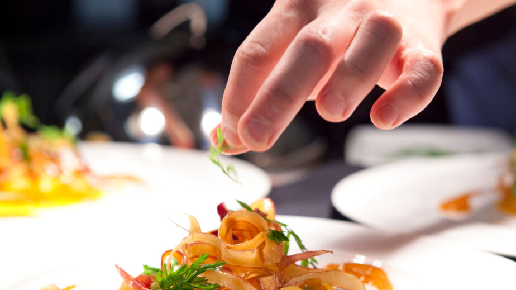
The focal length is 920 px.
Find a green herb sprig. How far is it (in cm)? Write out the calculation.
Pixel: (182, 279)
Edge pixels: (150, 286), (225, 263)
Size in the image = sqrt((225 - 150)**2 + (286 - 263)**2) = 78 px
Actual size ~ 3.7 cm
Distance from the camera = focal length * actual size / size in the image = 920 * 3.7 / 78 = 43.6 cm
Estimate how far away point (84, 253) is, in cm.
49.7
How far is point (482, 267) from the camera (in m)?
0.479
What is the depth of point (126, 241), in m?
0.519
